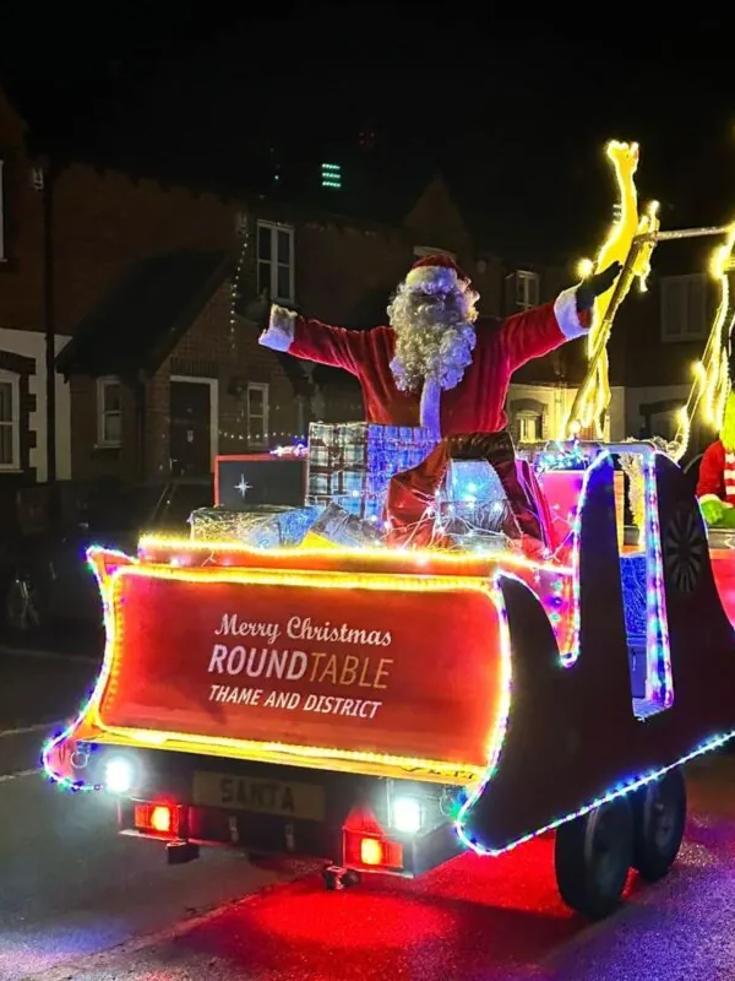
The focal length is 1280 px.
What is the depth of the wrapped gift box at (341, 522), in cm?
512.5
